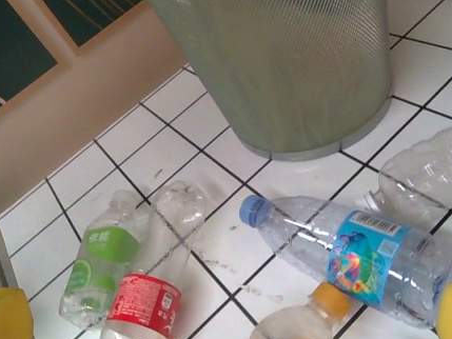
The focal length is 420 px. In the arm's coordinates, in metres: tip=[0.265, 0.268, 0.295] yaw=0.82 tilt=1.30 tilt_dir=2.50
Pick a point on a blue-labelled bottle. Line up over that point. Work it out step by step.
Blue-labelled bottle: at (361, 257)
Where the gripper would land: below the image
Error right in the image ≈ 0.025 m
Error up in the image ≈ 0.134 m
Image right, in the arm's axes = (cos(yaw), sin(yaw)) = (cos(0.82), sin(0.82)) = (0.682, 0.731)
Image up, in the arm's axes = (-sin(yaw), cos(yaw)) = (-0.731, 0.682)
Move = error right × image right + error up × image up = 0.025 × (0.682, 0.731) + 0.134 × (-0.731, 0.682) = (-0.081, 0.110) m
Target = tip + move = (0.265, 0.268) + (-0.081, 0.110) = (0.184, 0.378) m
Distance to move = √((-0.081)² + 0.110²) = 0.137 m
Lined up to begin with (within 0.02 m)? 0.137 ≥ 0.02, so no
